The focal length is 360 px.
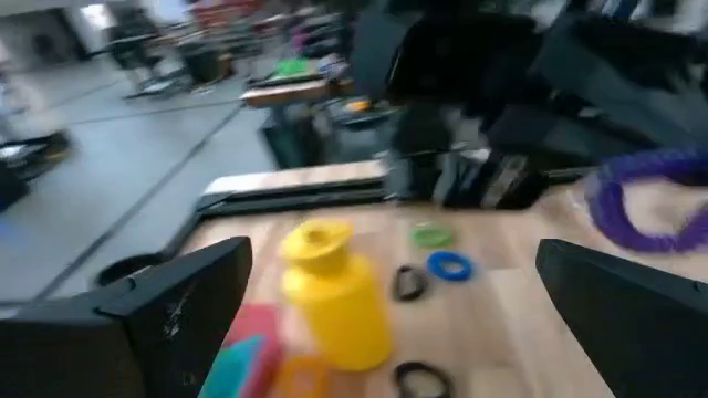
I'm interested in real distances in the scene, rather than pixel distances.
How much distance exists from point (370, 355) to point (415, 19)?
301 millimetres

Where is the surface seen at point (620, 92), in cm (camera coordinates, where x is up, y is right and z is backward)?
(5.3, 12.7, -17.1)

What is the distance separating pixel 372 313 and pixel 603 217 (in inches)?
8.78

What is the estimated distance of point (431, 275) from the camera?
462mm

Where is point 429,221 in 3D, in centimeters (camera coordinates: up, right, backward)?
(-3.1, 11.3, -55.6)

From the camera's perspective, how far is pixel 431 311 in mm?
416

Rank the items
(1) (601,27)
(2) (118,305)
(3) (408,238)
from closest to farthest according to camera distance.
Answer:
1. (2) (118,305)
2. (1) (601,27)
3. (3) (408,238)

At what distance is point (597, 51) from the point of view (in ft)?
0.564

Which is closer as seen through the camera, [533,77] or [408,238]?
[533,77]

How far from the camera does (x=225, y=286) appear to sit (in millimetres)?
75

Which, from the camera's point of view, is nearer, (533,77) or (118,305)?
(118,305)

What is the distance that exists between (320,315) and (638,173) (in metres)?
0.254

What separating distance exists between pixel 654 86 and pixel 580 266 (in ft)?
0.471

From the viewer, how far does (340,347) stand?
1.130 ft

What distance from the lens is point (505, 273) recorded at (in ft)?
1.428

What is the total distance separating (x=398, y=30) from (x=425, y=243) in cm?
36.7

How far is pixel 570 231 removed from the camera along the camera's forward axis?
47.4 cm

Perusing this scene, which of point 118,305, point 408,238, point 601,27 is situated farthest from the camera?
point 408,238

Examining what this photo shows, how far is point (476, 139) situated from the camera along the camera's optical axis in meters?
0.220

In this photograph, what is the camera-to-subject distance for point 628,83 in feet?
0.558

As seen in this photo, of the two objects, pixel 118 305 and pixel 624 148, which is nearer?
pixel 118 305

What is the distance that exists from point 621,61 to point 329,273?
0.241m

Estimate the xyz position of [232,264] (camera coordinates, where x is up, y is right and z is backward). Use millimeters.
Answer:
(-15, -29, -83)
